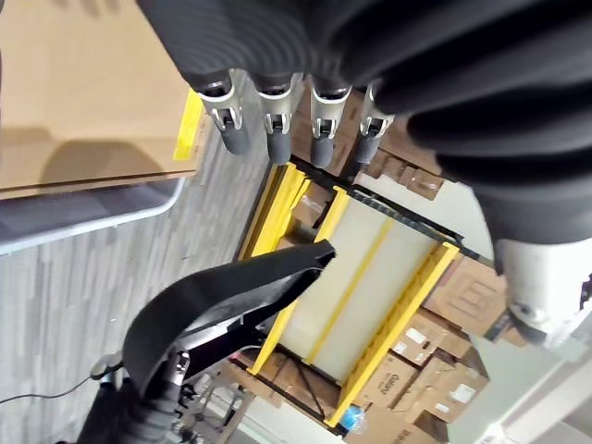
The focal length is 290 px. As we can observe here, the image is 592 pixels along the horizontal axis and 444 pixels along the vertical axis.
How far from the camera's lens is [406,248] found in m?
1.95

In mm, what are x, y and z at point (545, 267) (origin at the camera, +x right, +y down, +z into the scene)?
(65, 7, 76)

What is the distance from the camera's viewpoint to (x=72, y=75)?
23.7 centimetres

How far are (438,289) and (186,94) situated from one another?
1628 millimetres

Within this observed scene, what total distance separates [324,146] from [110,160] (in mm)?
256

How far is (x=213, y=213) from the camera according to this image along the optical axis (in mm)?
1689

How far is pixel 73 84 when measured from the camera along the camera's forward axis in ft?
0.79

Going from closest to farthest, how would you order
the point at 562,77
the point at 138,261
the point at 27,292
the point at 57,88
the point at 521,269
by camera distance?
the point at 562,77 < the point at 521,269 < the point at 57,88 < the point at 27,292 < the point at 138,261

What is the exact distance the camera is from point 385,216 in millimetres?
1991

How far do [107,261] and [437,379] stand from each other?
1700mm

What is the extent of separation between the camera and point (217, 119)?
5.20 inches

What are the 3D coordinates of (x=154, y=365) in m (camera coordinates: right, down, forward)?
(-0.118, 0.103, 0.237)

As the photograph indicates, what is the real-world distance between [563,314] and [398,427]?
200.3cm

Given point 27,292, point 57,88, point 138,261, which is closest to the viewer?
point 57,88

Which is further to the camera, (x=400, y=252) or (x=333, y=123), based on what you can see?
(x=400, y=252)

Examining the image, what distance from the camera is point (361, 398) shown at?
1.77 m

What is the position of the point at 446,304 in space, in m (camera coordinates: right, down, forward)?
(0.818, 0.363, 1.607)

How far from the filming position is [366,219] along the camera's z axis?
2.06 metres

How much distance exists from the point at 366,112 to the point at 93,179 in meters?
0.30

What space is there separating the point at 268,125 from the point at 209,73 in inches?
2.65

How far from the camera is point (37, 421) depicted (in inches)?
48.95

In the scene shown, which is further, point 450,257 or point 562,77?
point 450,257
